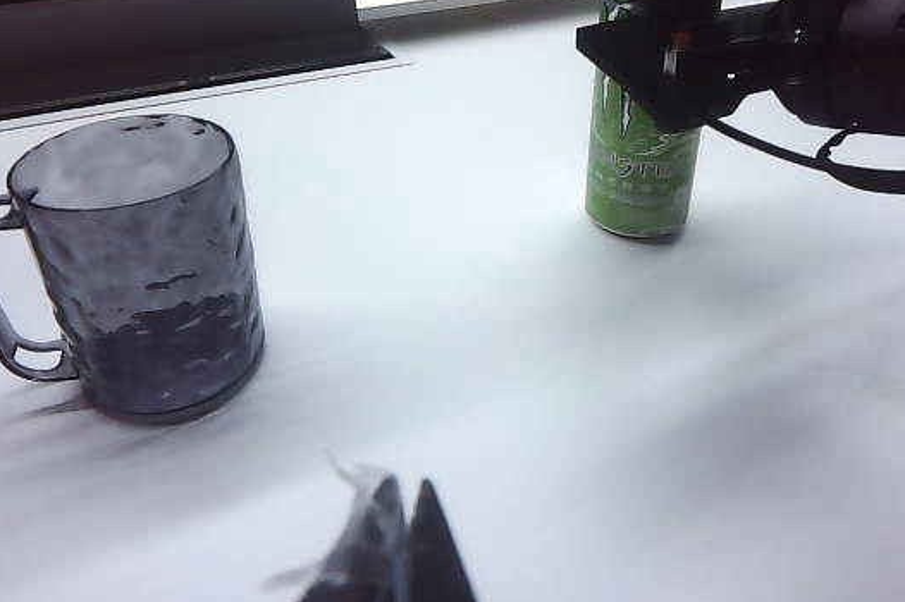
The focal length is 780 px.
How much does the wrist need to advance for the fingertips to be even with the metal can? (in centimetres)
28.6
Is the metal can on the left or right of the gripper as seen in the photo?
right
